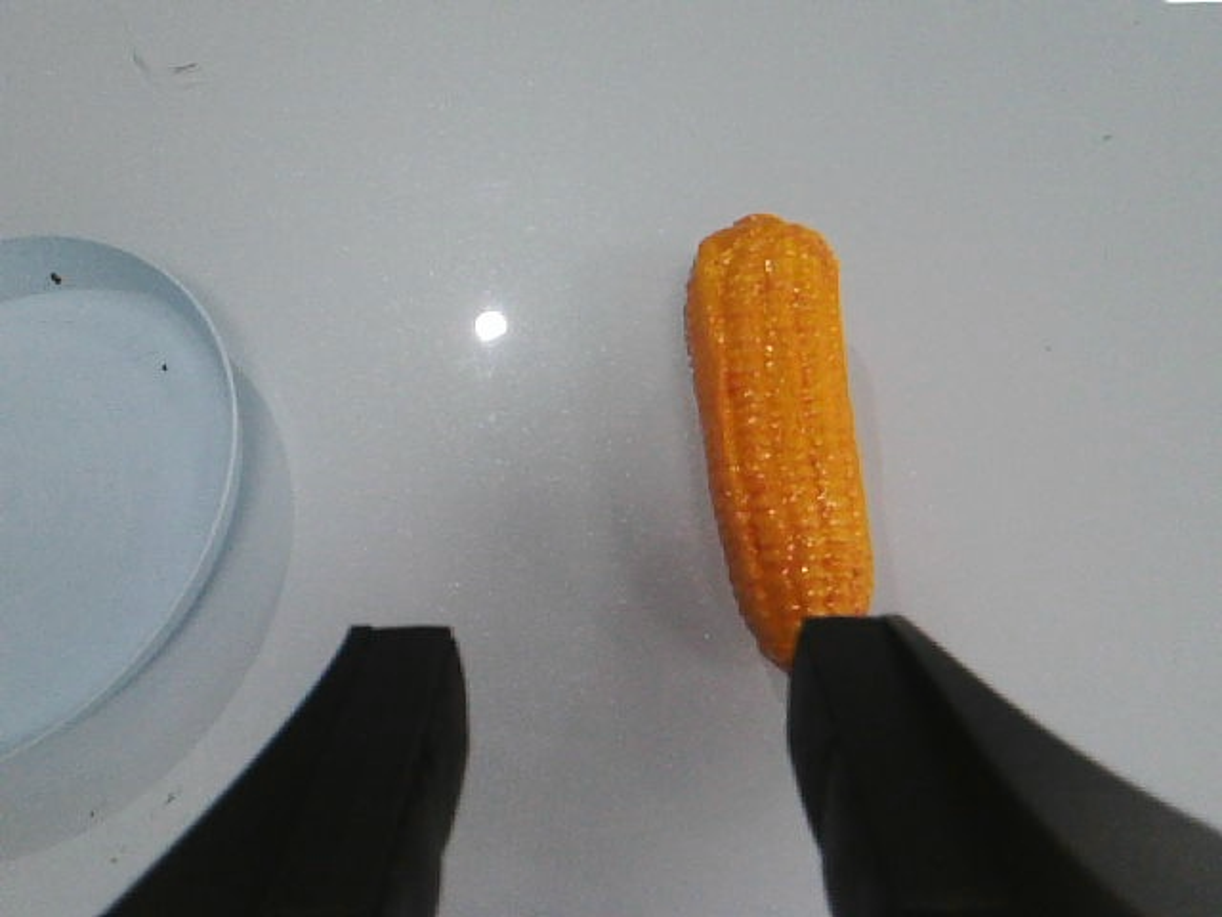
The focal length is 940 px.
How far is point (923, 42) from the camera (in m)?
0.347
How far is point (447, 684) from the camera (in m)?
0.102
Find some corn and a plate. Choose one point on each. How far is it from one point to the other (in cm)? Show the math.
Corn: pixel (766, 339), depth ≈ 25.9 cm
Plate: pixel (121, 430), depth ≈ 32.1 cm
Difference across the image ≈ 21.0 cm
Depth difference = 32.1 - 25.9 = 6.2 cm
Total distance = √(difference across the image² + depth difference²) = √(21.0² + 6.2²) = 21.9 cm
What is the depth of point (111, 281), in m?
0.345
